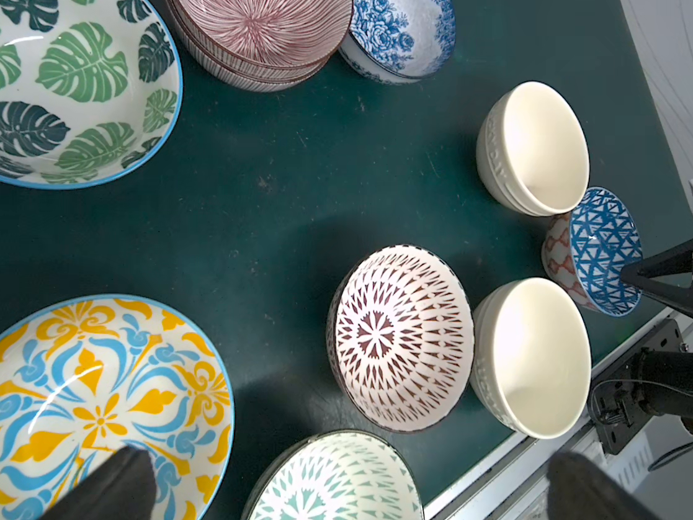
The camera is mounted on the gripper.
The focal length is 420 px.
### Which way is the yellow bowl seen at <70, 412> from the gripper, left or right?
left

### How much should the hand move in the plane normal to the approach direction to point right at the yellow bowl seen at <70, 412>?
left: 147mm, down: 88mm

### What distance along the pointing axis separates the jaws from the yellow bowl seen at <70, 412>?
95mm

